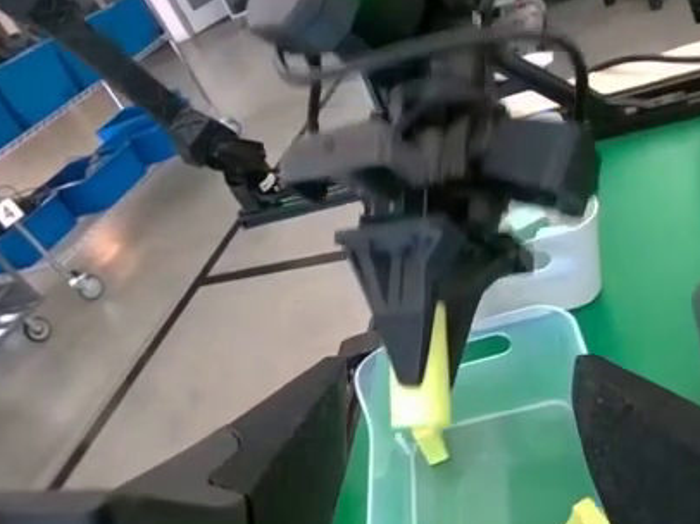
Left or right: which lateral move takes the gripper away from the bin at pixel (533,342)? Left
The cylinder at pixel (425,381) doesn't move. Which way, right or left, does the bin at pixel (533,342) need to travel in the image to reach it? Left
